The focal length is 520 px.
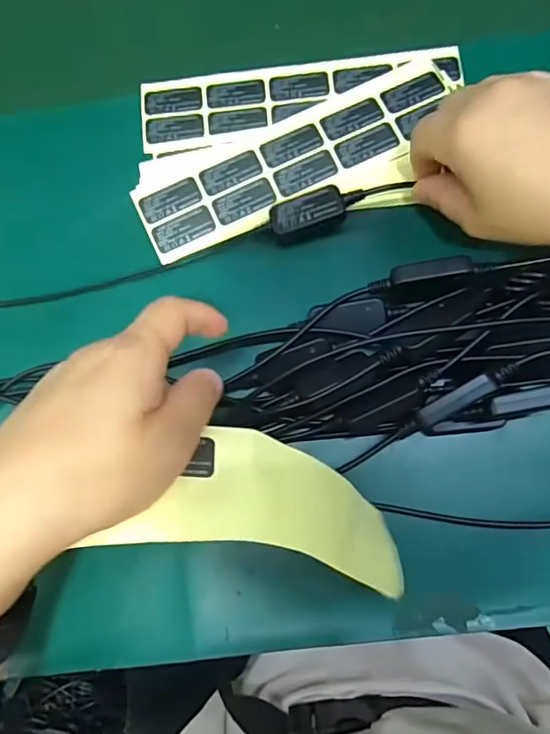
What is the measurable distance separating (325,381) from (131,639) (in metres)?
0.178

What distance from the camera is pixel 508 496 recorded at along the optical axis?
0.294 metres

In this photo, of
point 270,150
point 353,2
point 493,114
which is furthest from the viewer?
point 353,2

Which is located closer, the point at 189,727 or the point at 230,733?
the point at 230,733

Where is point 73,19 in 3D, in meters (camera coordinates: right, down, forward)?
(-0.279, -0.480, 0.724)

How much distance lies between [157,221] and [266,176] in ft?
0.237

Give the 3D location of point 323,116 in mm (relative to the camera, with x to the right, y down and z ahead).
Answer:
(30, -154, 329)

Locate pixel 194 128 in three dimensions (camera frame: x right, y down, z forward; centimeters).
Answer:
(-5.2, -15.2, 33.6)

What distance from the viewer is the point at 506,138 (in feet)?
0.756

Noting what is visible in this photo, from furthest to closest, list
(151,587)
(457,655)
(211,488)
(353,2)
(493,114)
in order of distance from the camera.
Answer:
1. (353,2)
2. (457,655)
3. (151,587)
4. (493,114)
5. (211,488)

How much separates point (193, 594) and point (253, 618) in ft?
0.117

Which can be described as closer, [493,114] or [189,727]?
[493,114]

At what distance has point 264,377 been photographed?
0.290 meters

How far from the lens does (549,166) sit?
223mm

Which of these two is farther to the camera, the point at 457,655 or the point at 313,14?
the point at 313,14

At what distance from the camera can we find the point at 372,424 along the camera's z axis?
0.896 ft

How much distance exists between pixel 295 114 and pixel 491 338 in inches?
7.34

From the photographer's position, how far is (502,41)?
75.5 cm

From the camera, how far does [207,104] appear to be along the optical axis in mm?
339

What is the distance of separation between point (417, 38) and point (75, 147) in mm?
576

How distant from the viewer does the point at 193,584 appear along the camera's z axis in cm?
28.2

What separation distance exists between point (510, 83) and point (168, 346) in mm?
190

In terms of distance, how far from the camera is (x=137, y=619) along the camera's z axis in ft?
0.927
